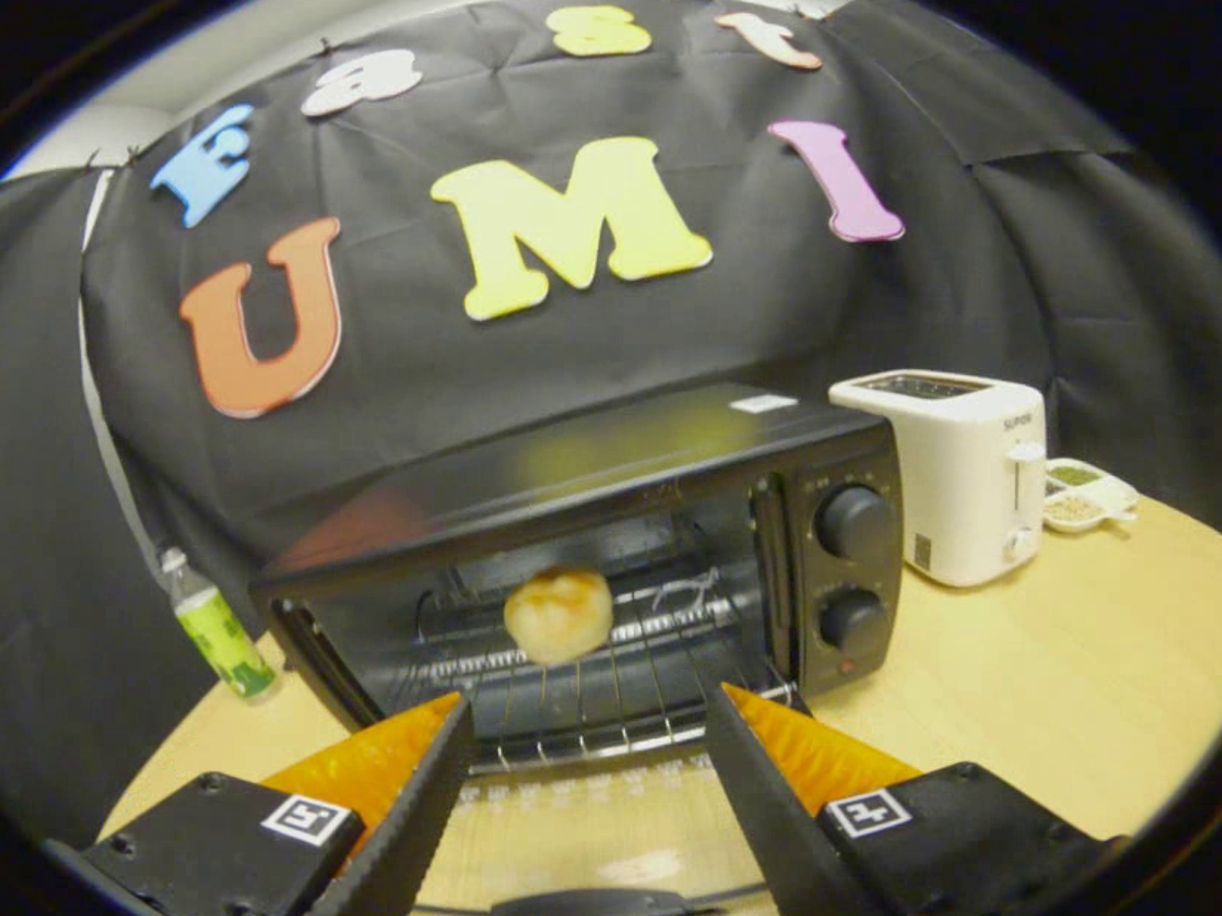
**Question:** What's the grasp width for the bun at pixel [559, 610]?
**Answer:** 62 mm

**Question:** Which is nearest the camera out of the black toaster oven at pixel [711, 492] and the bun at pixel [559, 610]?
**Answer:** The black toaster oven

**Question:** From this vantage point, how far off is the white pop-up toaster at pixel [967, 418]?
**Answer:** 244 mm

